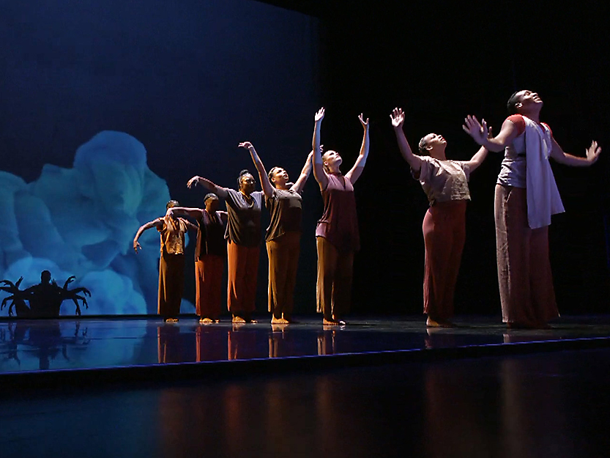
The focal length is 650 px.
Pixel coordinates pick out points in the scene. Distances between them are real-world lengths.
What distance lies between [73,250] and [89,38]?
10.8 ft

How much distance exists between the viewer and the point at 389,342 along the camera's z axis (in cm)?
340

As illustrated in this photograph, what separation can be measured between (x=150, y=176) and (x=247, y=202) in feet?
11.6

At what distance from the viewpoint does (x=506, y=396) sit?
1939 millimetres

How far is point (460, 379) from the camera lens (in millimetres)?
2291

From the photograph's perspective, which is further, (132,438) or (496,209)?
(496,209)

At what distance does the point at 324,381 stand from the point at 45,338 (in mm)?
2646

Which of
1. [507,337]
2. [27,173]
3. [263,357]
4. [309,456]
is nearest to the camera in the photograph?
[309,456]

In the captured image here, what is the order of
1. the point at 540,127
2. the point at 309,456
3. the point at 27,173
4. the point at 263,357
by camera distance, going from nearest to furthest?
1. the point at 309,456
2. the point at 263,357
3. the point at 540,127
4. the point at 27,173

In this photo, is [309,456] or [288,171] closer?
[309,456]

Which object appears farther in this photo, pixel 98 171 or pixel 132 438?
pixel 98 171

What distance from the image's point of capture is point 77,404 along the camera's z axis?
6.04 ft

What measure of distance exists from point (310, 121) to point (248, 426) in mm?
9958

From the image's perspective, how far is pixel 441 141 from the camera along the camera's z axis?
5.46m

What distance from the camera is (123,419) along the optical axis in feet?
5.35

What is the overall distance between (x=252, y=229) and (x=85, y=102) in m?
4.41

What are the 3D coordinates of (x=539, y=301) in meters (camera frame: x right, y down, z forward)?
(1.63, 0.50, 4.57)

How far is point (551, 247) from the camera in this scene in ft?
27.0

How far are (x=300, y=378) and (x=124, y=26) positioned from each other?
9.09m

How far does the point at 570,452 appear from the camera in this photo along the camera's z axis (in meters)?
1.27

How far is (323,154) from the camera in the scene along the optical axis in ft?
21.1

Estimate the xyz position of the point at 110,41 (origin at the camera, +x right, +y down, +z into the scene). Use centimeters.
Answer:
(-305, -295, 1004)

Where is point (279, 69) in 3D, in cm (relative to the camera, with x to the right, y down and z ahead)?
(-44, -272, 1104)
